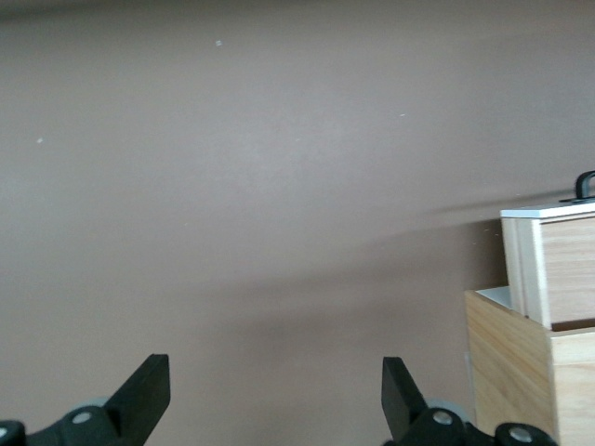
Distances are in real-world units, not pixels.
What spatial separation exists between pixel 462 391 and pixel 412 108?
47.6cm

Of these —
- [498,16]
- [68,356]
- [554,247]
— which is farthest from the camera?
[68,356]

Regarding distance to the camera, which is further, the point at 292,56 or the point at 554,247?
the point at 292,56

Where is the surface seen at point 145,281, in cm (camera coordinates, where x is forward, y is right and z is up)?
(58.9, -25.4, -8.9)

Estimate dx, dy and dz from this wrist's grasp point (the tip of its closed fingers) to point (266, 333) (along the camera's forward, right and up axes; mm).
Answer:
(432, -46, -113)

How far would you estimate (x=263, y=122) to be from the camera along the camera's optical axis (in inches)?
22.29

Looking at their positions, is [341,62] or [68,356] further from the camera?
[68,356]

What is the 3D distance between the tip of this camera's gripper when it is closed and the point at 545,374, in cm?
38.6

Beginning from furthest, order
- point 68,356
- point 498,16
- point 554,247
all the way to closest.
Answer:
point 68,356
point 498,16
point 554,247

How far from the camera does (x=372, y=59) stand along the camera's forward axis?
1.827 feet

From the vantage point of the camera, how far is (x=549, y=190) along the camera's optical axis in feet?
1.871

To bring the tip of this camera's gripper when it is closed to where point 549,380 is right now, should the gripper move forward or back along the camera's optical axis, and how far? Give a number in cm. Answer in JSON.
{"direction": "forward", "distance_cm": 23.0}

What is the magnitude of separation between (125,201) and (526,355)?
23.97 inches

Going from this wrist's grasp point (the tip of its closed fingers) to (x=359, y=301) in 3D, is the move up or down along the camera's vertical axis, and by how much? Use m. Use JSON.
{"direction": "down", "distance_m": 0.060}

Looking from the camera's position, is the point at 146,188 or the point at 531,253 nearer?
the point at 531,253

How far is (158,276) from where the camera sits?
0.588 metres

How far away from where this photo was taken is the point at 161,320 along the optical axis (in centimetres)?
59.4

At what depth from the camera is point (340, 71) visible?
1.833 feet

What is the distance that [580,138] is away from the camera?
0.561 metres

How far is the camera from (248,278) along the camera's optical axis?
58.8cm

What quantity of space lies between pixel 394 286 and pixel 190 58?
1.600 ft

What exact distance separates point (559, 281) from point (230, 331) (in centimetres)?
46.9

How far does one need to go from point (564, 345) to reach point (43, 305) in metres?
0.738

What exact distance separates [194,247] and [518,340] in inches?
18.84

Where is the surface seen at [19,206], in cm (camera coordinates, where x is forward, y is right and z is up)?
(57.8, -45.4, 3.3)

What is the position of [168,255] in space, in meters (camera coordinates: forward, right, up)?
(0.585, -0.214, -0.047)

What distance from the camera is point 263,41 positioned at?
1.825 feet
